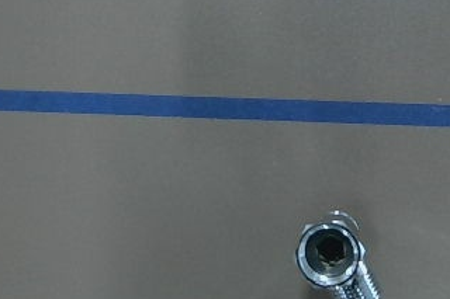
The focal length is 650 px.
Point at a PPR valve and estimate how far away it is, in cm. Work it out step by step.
Pixel: (332, 253)
Opposite edges: (304, 275), (365, 255)
Apparent span = sqrt((365 - 304)**2 + (275 - 255)**2) = 64 px
Real span ~ 2.4 cm
Depth = focal length * real span / apparent span = 650 * 2.4 / 64 = 24.4 cm
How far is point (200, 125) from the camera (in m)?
0.304
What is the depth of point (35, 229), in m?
0.309
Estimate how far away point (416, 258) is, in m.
0.296
